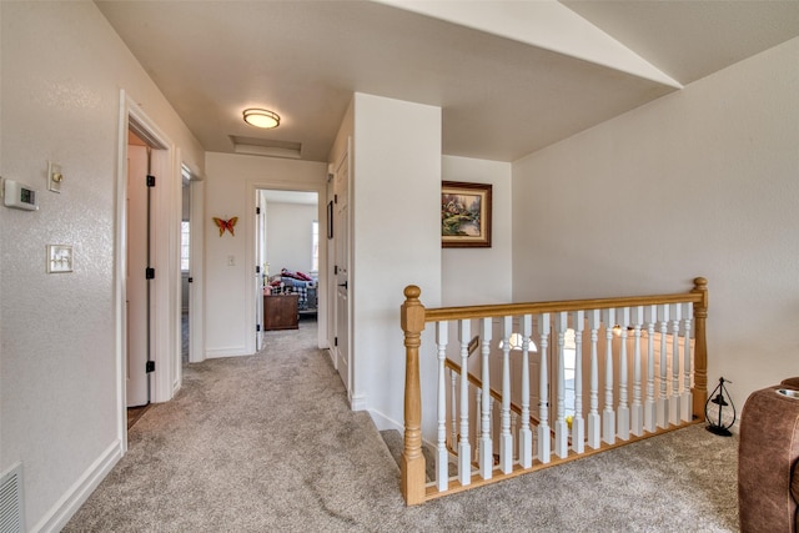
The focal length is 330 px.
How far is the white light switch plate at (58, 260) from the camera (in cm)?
138.9
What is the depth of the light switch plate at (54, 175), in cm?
135.4
